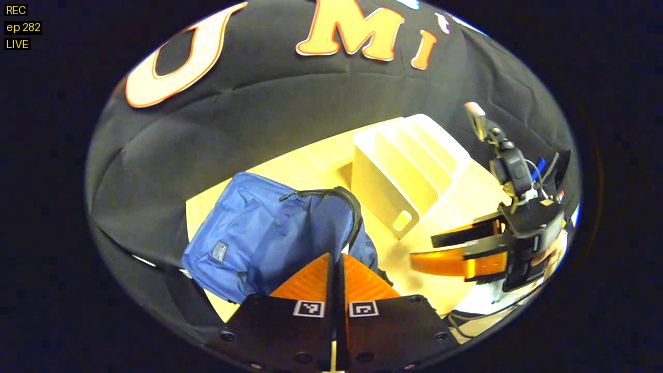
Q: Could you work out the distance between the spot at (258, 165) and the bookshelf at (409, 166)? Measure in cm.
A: Roughly 43.1 cm.
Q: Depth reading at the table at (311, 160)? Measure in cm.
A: Roughly 50.9 cm.
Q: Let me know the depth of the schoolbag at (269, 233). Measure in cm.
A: Roughly 29.1 cm.
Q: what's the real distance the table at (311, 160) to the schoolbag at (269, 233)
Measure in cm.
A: Roughly 29.8 cm.
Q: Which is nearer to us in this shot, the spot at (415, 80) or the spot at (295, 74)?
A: The spot at (295, 74).
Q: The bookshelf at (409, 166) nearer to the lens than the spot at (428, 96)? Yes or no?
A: Yes.
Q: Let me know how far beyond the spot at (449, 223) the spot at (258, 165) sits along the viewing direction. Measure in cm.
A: Roughly 11.5 cm.
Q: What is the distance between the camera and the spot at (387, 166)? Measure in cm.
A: Roughly 39.6 cm.
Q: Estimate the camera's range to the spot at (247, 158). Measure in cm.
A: Roughly 43.5 cm.
